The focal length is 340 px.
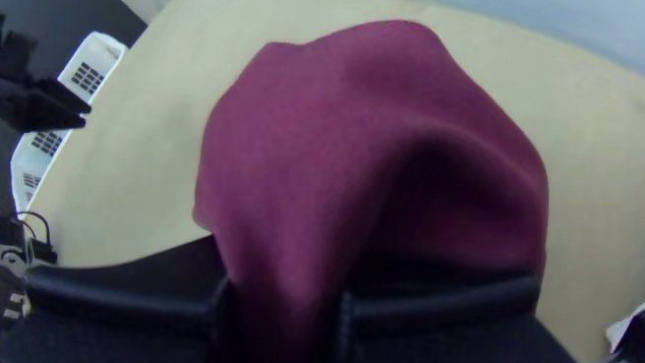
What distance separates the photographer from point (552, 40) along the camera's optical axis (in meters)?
0.285

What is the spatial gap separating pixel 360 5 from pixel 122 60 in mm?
571

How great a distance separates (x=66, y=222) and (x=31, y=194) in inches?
17.85

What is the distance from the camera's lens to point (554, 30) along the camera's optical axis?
1.064 feet

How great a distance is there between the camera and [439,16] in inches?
13.96

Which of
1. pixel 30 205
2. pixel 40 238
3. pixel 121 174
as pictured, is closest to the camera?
pixel 121 174

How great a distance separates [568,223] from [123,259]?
1.703 ft

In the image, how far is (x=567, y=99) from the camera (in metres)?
0.261

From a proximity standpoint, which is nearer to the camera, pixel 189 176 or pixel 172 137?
pixel 189 176

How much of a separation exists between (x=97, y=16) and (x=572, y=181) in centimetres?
180.8

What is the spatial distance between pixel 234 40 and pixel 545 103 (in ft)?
1.455

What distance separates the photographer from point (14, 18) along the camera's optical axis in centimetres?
89.2

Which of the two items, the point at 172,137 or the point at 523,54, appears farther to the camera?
the point at 172,137

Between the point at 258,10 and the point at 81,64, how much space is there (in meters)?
0.791

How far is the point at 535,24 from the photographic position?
33.8cm

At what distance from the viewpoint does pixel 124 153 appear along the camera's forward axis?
0.495 m

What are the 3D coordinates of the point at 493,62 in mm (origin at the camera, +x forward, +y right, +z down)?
(308, 183, -118)

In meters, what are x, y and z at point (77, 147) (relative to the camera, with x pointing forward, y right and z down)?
(0.587, -0.526, -0.059)

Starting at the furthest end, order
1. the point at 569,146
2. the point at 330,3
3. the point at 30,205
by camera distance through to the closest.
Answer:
the point at 30,205, the point at 330,3, the point at 569,146

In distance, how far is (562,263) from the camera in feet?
0.726

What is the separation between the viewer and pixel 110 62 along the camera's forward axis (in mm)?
932

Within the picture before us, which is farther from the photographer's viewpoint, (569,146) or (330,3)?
(330,3)

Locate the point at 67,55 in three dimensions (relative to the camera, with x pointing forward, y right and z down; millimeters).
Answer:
(1193, -1217, -572)
